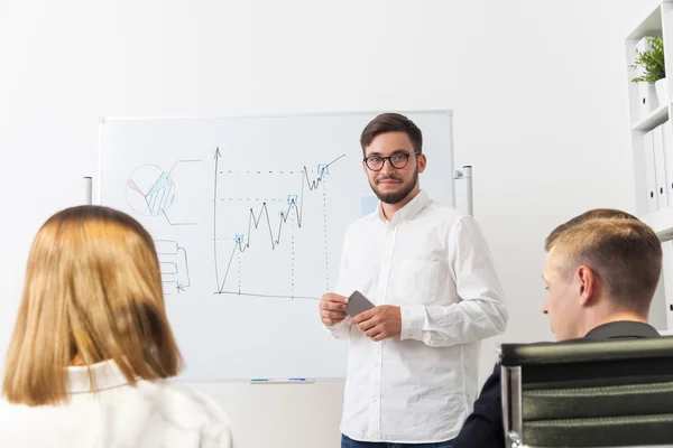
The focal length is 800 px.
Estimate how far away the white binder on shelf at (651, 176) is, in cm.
316.6
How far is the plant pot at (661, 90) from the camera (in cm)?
301.6
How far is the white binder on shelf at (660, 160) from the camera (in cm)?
308.4
